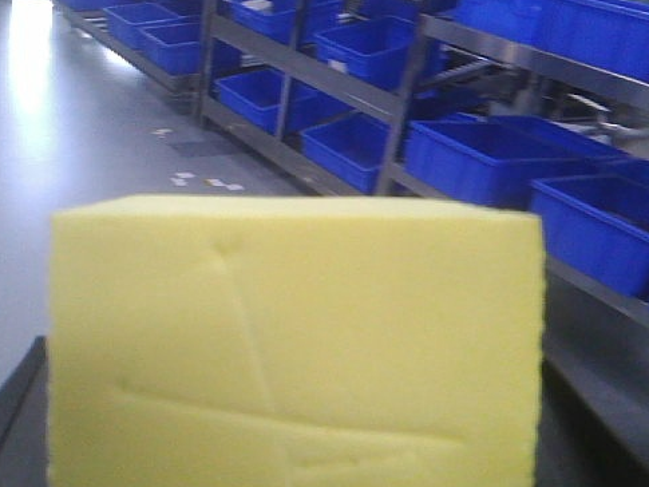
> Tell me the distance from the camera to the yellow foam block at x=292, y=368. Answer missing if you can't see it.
Its depth is about 82 millimeters.
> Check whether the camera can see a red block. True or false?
false
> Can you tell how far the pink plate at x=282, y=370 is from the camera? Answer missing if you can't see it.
missing
